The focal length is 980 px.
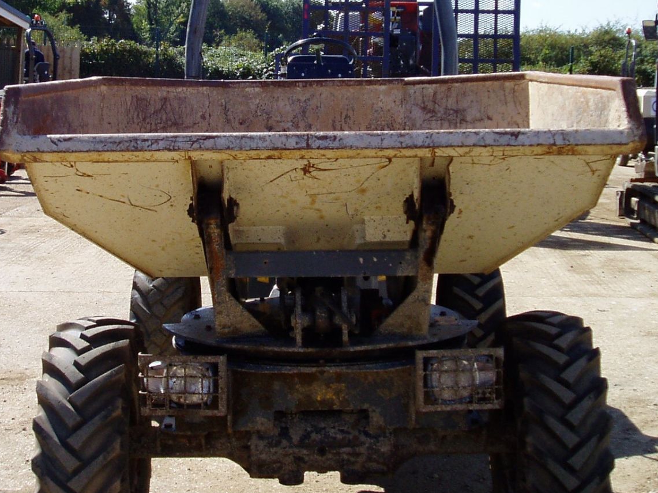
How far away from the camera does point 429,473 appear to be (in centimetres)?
437

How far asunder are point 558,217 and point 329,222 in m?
0.73

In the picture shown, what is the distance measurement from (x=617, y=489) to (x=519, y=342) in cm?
122

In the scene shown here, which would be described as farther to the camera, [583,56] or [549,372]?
[583,56]

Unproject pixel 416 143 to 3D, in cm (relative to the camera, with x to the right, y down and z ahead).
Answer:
(23, -28, 262)

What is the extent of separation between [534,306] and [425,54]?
433 cm

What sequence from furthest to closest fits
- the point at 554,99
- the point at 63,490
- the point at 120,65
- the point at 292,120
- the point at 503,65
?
the point at 120,65, the point at 503,65, the point at 292,120, the point at 554,99, the point at 63,490

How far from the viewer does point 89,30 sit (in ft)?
164

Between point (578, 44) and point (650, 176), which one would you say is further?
point (578, 44)

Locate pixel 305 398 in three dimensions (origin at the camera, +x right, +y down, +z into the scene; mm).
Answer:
(-77, 486, 3171)

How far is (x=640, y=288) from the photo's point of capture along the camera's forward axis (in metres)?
8.05

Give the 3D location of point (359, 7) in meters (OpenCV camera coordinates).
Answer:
(0.34, -2.66, 10.75)

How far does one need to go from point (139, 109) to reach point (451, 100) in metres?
1.37

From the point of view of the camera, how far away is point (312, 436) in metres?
3.15

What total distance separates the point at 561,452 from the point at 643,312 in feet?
14.3

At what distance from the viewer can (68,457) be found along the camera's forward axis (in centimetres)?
305

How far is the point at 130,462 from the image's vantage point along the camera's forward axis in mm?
3337

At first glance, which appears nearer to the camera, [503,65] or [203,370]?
[203,370]

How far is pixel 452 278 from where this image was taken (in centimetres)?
467

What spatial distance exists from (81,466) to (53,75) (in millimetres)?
13661

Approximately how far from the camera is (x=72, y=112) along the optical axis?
367cm

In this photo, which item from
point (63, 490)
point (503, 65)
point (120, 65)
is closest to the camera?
point (63, 490)

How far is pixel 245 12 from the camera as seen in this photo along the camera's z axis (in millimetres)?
59561
